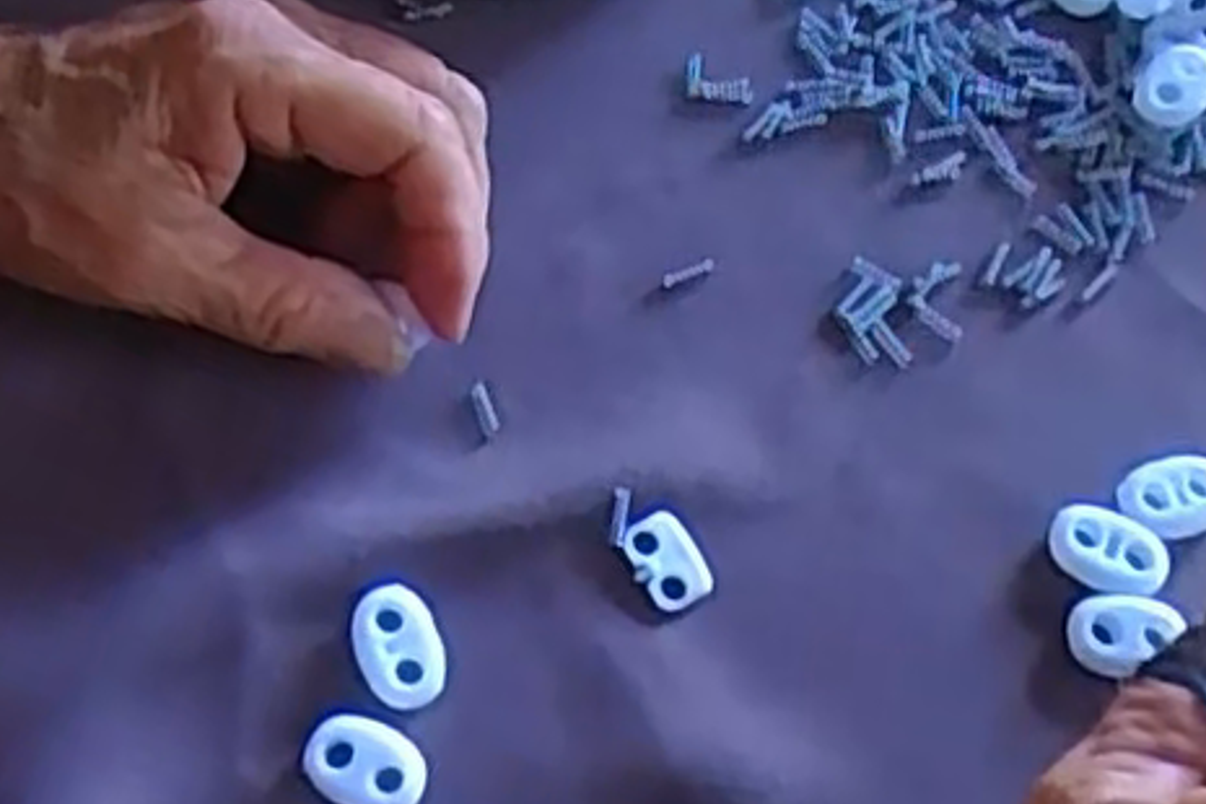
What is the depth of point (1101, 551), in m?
0.313
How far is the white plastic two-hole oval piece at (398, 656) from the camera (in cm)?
30.3
